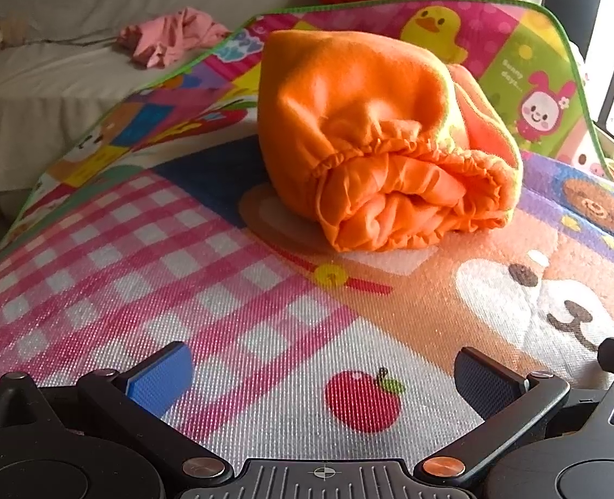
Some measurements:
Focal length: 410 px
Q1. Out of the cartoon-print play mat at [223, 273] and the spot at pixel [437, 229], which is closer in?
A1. the cartoon-print play mat at [223, 273]

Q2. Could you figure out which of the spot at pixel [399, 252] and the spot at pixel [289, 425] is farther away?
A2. the spot at pixel [399, 252]

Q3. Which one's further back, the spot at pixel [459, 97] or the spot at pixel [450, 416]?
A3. the spot at pixel [459, 97]

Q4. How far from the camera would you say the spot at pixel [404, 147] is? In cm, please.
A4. approx. 20.2 cm

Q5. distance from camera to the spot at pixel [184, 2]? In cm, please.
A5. approx. 108.4 cm

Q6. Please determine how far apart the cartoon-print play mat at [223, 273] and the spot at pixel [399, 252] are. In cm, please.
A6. approx. 9.9 cm

